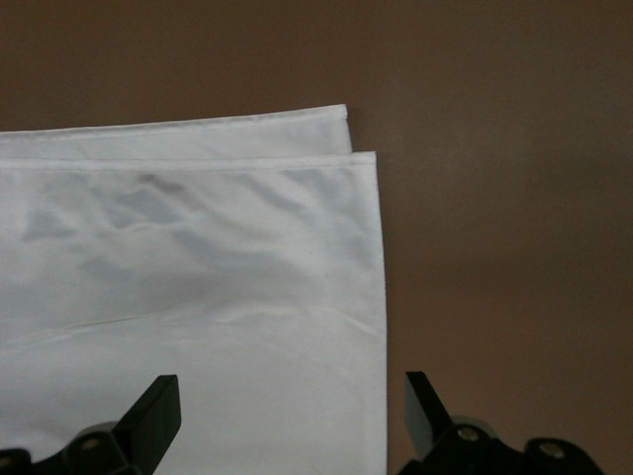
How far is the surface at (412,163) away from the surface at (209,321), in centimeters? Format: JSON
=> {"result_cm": 23.0}
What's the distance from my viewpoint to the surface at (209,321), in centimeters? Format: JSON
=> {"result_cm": 34.7}
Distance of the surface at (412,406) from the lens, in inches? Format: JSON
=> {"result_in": 5.3}
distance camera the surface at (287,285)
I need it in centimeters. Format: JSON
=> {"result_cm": 34.4}
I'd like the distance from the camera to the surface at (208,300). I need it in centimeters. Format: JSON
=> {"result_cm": 34.4}
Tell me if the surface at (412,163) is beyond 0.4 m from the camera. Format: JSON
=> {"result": false}
